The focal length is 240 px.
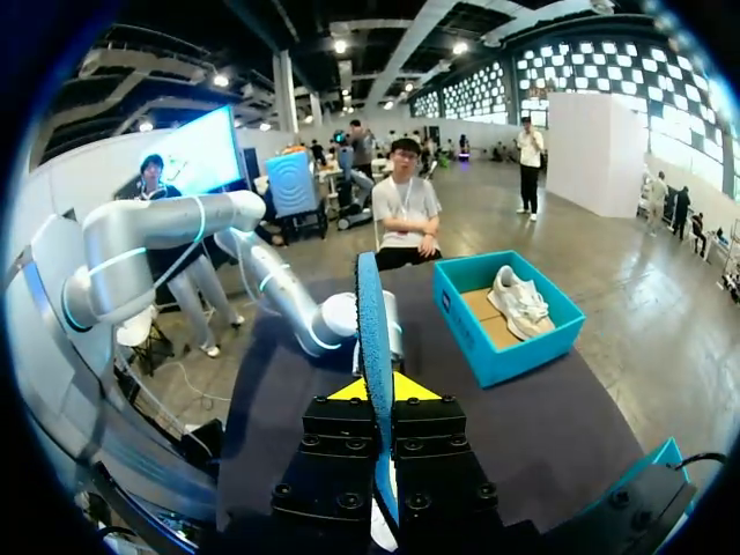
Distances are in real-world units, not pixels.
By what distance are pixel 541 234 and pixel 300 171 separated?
3.47 metres

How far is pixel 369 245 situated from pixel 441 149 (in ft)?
16.95

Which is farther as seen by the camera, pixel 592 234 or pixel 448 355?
pixel 592 234

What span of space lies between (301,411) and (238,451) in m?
0.20

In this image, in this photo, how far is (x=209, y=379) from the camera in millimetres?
1418

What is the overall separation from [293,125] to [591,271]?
6.94 metres

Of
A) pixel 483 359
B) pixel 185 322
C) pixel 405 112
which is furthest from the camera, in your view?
pixel 405 112

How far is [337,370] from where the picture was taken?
23.55 inches

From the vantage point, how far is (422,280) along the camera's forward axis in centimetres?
90.2

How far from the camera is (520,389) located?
1.588ft

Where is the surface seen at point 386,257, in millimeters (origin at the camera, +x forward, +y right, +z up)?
(1629, 2, 181)

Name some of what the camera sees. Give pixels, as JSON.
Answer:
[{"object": "insole", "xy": [372, 324]}]

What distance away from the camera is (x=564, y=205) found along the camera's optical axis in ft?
13.59

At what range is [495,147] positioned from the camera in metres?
6.04

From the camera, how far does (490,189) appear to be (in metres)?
4.90

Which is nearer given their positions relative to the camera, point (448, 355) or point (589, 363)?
point (448, 355)

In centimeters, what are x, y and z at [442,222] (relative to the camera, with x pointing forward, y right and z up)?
(345.6, 82.4, 91.1)

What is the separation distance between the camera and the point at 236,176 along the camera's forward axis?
1.52 meters
